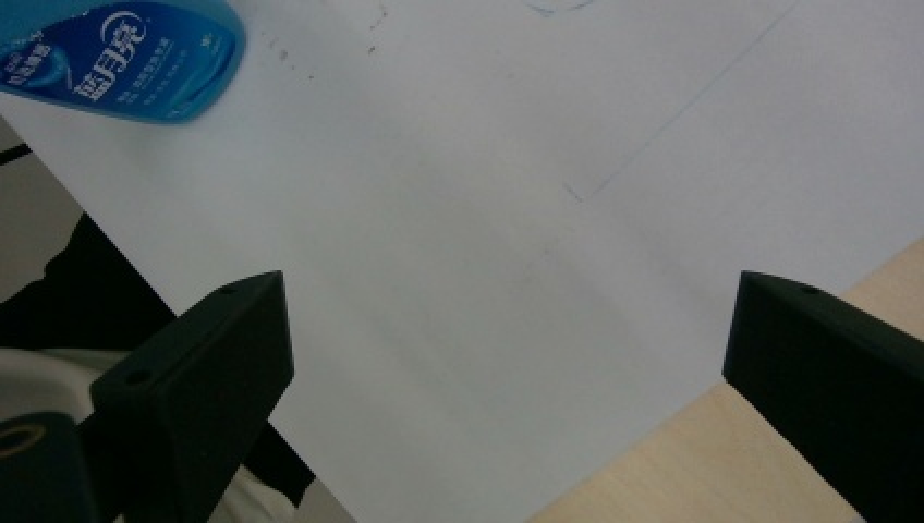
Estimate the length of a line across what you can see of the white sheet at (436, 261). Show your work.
Physical span ≈ 52.1 cm
Opposite edges: (131, 261), (883, 261)
Apparent span = 883 - 131 = 752 px
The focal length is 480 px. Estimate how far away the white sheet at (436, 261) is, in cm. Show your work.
Distance from the camera = focal length * physical span / apparent span = 480 * 52.1 / 752 = 33.3 cm
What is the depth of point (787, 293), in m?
0.081
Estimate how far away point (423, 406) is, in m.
0.341
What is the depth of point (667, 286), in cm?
30.0
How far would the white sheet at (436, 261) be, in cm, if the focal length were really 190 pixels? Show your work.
Distance from the camera = focal length * physical span / apparent span = 190 * 52.1 / 752 = 13.2 cm
